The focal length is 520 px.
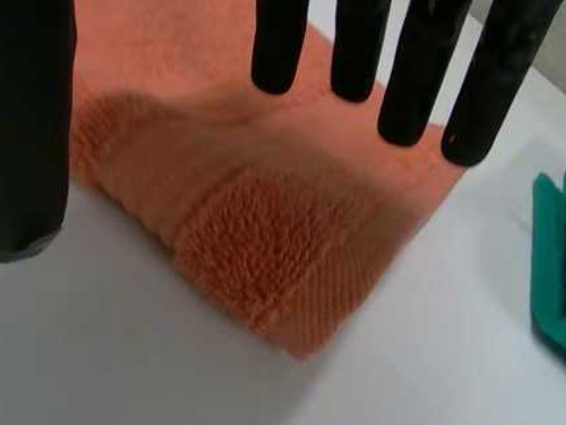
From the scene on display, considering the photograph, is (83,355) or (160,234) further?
(160,234)

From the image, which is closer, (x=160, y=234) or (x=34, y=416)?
(x=34, y=416)

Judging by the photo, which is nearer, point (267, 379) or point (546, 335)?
point (267, 379)

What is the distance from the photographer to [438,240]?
8.97 inches

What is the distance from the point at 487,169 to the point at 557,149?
0.146m

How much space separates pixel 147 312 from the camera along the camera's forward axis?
132 mm

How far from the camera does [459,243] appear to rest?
9.27 inches

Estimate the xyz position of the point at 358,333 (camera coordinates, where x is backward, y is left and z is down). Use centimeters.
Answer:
(-16.6, -2.4, 3.9)

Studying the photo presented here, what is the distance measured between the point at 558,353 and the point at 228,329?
15.2 centimetres

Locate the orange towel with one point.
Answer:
(255, 215)

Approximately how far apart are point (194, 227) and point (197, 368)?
3.8 cm

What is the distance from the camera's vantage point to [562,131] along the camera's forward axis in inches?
18.42

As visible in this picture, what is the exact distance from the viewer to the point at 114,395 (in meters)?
0.114

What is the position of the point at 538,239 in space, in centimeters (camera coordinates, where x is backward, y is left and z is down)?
(-27.3, -13.4, 1.4)

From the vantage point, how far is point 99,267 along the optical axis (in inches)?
5.24

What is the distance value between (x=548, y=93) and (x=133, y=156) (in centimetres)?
51.9

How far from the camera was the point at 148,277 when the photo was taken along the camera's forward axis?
139 millimetres

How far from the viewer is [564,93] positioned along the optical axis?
23.40 inches
